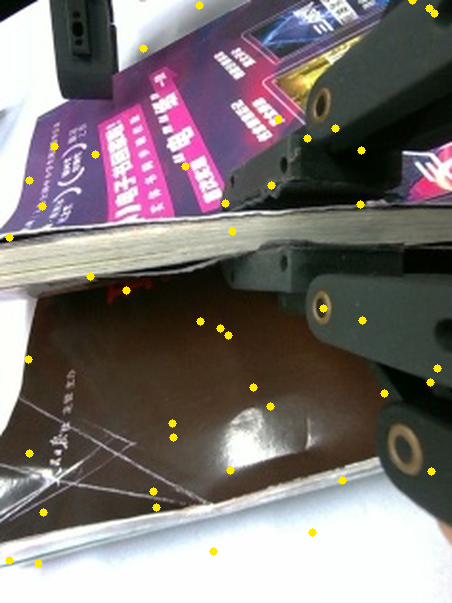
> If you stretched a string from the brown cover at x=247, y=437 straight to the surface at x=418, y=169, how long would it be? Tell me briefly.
Best guess: 2.9 inches.
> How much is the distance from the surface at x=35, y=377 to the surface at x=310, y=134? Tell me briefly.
Best guess: 4.3 inches.
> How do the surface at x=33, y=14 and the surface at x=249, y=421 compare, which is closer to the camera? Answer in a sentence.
The surface at x=249, y=421 is nearer the lens.
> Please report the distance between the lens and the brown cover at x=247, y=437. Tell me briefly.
3.7 inches.
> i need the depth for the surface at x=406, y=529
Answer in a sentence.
The surface at x=406, y=529 sits about 3.2 inches away.
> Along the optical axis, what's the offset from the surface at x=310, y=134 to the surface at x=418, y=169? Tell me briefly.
by 1.0 inches
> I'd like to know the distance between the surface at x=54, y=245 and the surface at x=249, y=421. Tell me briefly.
Roughly 2.2 inches.
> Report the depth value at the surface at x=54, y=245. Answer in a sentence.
Its depth is about 3.1 inches.
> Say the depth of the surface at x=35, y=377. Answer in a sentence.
Its depth is about 5.1 inches.
